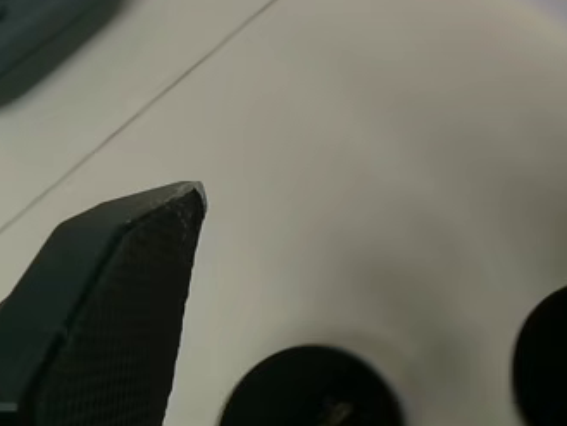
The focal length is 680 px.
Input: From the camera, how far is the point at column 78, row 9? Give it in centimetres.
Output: 28.5
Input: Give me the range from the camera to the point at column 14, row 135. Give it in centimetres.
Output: 28.9
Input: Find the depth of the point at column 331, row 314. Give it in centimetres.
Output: 21.9
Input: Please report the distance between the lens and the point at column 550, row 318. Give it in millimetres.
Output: 175
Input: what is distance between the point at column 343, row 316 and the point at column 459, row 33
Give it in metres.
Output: 0.116
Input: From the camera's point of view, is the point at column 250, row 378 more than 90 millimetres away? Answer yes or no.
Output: yes
